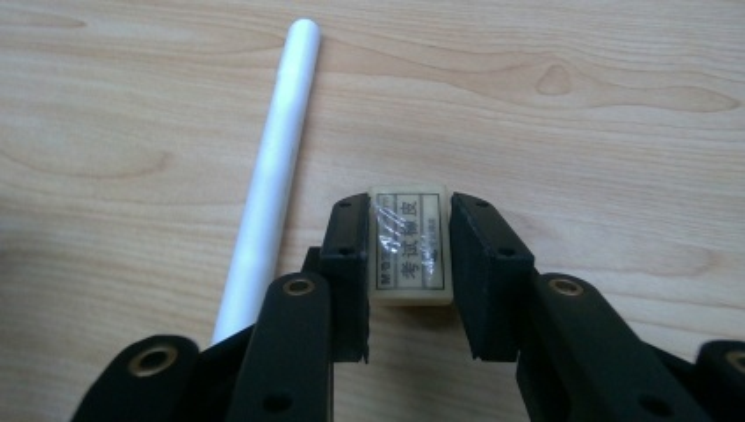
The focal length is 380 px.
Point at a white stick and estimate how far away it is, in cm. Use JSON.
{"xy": [262, 224], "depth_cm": 11.2}
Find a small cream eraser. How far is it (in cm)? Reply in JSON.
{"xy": [410, 278], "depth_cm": 9.0}
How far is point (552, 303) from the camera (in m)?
0.065
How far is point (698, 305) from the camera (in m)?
0.103
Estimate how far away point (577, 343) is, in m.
0.056
